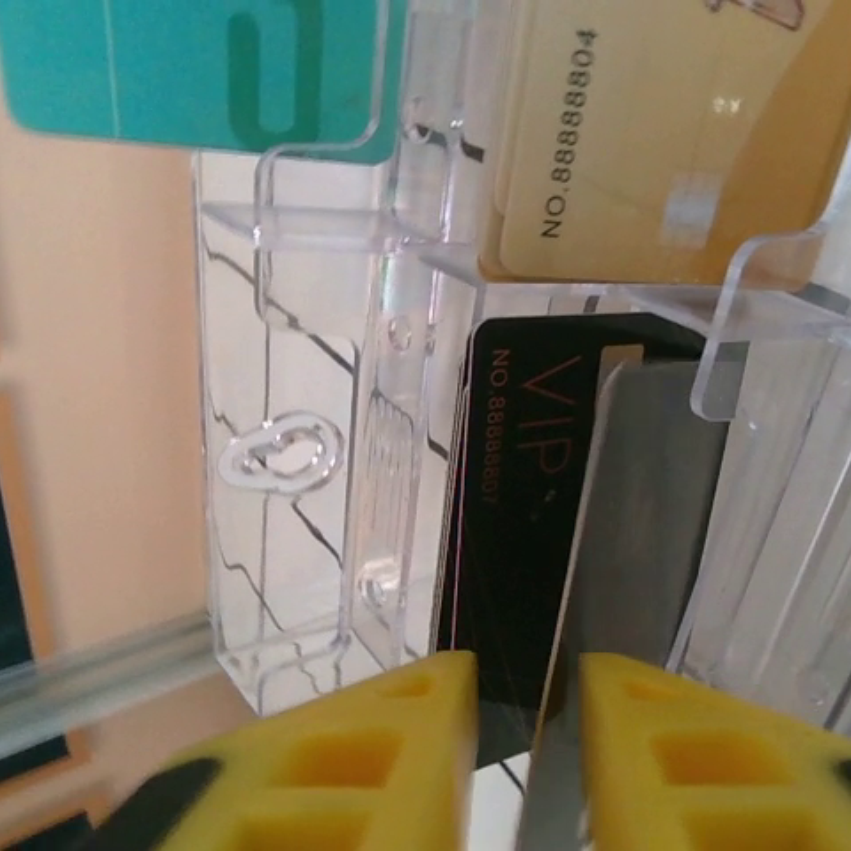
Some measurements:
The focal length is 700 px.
Input: Is pulling the black VIP card at (513, 515) to the right in the photo a way to move it away from the orange-tan card at (663, 144)?
Output: no
Input: Scanning this photo from top to bottom, which do you reach first, the black VIP card at (513, 515) or the teal card at (169, 73)?
Output: the teal card
Input: Which of the black VIP card at (513, 515) or the teal card at (169, 73) would a wiper moving downward from the image's top border reach sooner?
Output: the teal card
Input: A gripper sweeps horizontally across the image from the left edge to the right edge. Which does it pass first, the black VIP card at (513, 515) or the orange-tan card at (663, 144)?
Output: the black VIP card
Input: Which half of the photo could be discarded by mistake without losing the teal card at (169, 73), right or left?
Output: right
